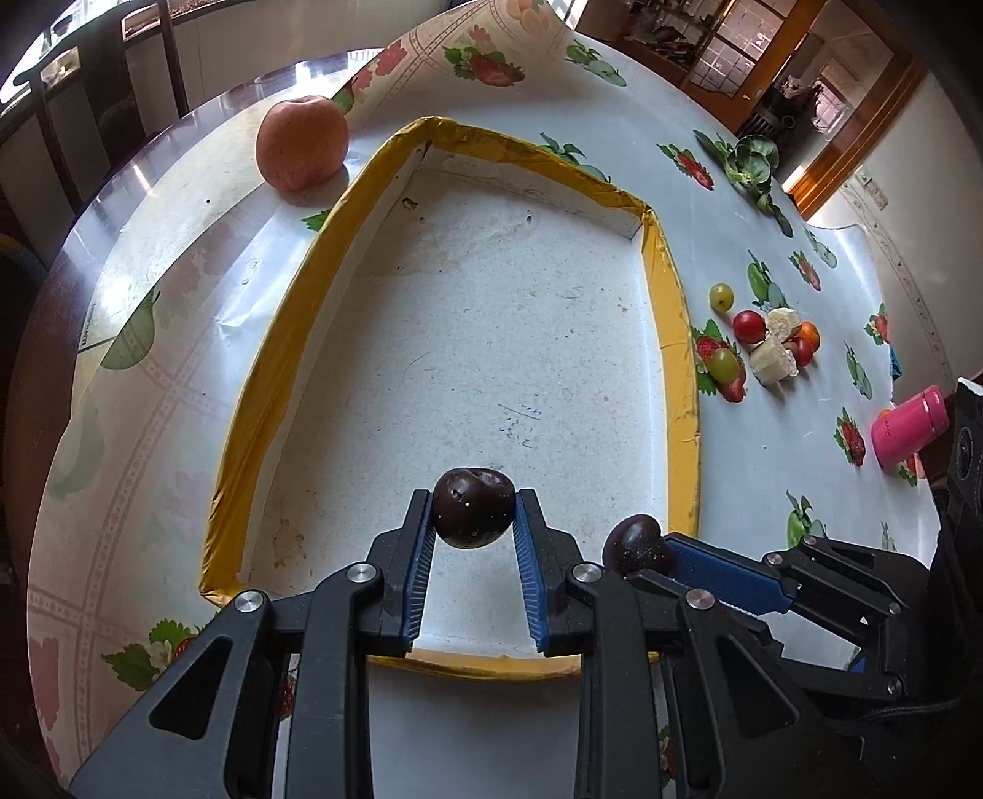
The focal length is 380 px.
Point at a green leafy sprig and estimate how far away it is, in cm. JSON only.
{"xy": [753, 163], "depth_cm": 35.5}
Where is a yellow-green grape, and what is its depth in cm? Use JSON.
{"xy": [720, 297], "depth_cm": 25.9}
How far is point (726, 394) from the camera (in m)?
0.24
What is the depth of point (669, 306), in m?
0.21
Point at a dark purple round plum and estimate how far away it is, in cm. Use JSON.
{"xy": [473, 507], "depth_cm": 10.7}
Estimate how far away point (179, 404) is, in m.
0.15
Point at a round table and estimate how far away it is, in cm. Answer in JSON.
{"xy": [768, 443], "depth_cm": 22.9}
